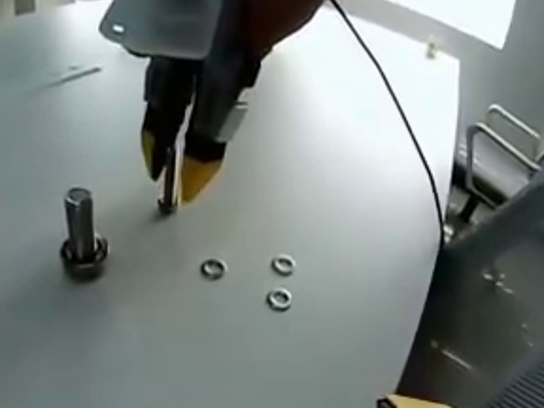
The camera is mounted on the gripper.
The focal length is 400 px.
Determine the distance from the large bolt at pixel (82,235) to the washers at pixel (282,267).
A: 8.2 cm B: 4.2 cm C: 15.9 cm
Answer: C
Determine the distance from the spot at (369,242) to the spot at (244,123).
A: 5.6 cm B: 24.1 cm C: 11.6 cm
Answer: B
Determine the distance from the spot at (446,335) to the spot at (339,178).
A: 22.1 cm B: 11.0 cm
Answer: A
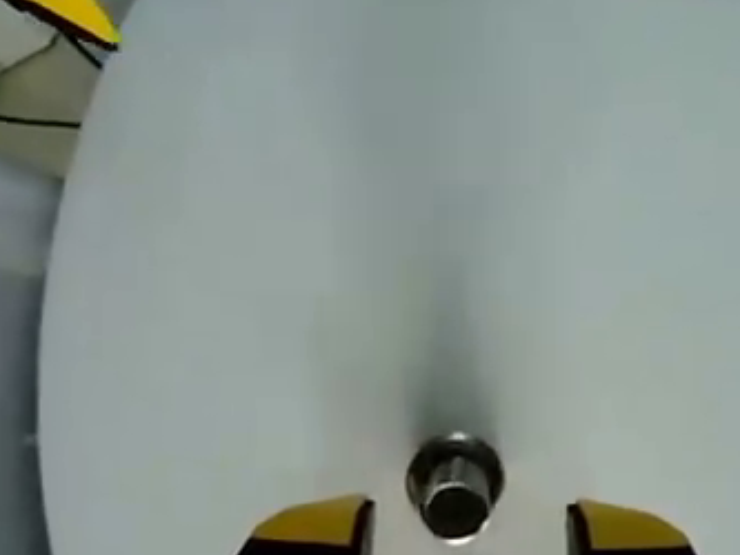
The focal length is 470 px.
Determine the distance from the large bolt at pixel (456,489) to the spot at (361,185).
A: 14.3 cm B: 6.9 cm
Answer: A
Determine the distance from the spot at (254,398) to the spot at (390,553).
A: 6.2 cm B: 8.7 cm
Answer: B
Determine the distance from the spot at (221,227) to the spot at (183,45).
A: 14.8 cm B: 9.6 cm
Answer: A
